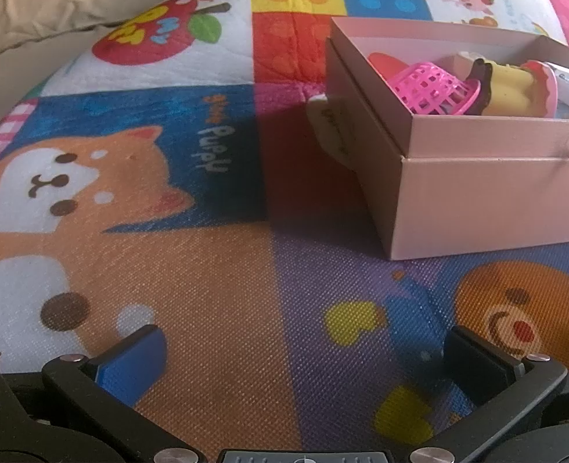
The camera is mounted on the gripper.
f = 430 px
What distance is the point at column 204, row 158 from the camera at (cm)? 26.7
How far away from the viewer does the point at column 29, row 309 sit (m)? 0.164
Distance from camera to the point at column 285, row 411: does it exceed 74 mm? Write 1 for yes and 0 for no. 1
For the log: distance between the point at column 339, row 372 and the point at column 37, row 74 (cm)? 90.0
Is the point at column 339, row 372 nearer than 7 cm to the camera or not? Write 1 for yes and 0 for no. 0
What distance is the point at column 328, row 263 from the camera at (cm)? 18.9
